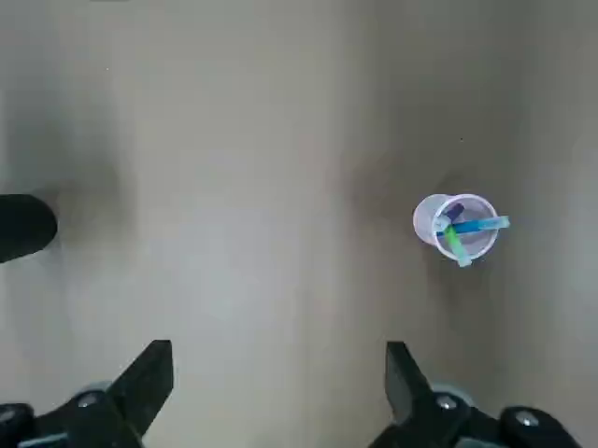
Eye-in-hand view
The TCP must translate sideways to align with the pen at (472, 225), by 23.9 cm right.
In gripper coordinates, the vertical delta from the gripper's pointing axis to the pen at (472, 225) is 1.2 cm up.
Along the camera's viewing axis, the pen at (472, 225) is 49.8 cm out.
